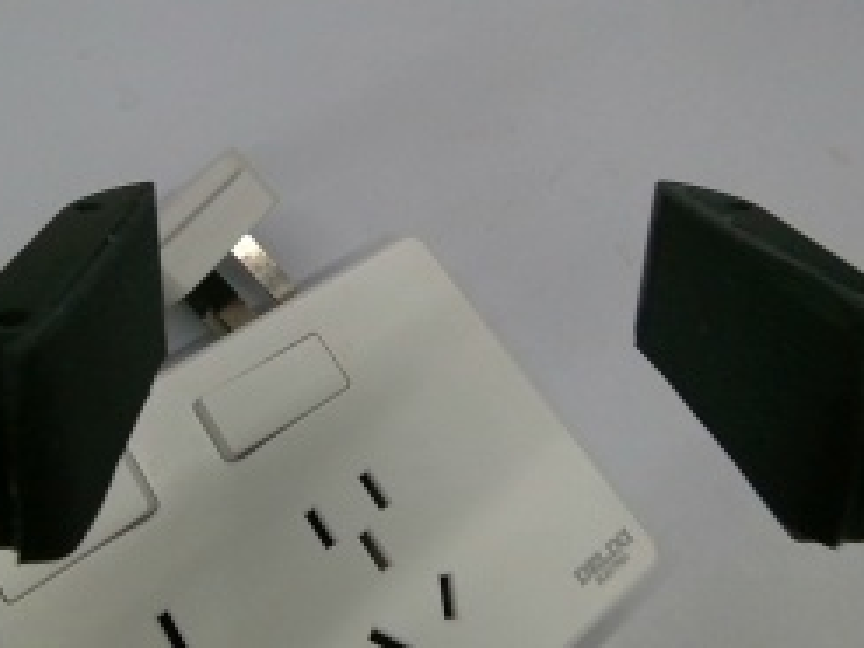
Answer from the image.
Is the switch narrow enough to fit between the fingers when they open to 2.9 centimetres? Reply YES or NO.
YES
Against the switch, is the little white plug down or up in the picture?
Up
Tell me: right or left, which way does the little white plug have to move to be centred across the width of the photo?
Right
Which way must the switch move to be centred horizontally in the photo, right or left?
Right
